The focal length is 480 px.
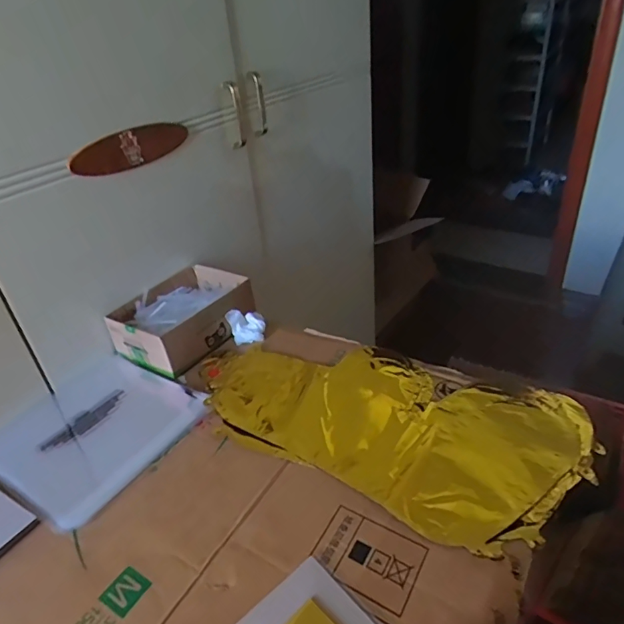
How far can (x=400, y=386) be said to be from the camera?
0.62 metres

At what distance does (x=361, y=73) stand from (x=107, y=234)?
0.85 meters

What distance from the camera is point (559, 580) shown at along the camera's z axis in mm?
655

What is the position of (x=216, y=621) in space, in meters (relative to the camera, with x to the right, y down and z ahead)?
(-0.078, 0.252, 0.387)

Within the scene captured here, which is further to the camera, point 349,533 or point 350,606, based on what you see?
point 349,533

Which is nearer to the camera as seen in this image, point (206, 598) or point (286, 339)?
point (206, 598)

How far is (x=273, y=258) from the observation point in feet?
4.71

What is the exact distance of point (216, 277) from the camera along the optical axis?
30.92 inches

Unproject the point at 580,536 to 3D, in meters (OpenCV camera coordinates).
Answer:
(0.412, 0.343, 0.728)

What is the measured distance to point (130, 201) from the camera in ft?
2.47

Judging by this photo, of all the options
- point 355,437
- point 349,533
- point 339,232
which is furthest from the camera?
point 339,232

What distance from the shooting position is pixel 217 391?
2.040 ft

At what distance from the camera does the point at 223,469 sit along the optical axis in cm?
52.0

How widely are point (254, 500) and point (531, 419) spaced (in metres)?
0.32

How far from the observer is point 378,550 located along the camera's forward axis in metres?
0.43

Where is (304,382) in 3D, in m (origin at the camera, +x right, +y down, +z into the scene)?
(-0.010, 0.091, 0.614)

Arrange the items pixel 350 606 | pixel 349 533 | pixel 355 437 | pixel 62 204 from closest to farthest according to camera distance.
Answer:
pixel 350 606 → pixel 349 533 → pixel 355 437 → pixel 62 204

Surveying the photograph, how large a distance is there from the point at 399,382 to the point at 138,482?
332mm

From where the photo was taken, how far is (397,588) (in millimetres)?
403

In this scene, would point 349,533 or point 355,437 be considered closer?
point 349,533

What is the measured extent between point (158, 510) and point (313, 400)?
209 mm

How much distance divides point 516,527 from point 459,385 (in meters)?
0.20

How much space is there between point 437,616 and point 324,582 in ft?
0.31
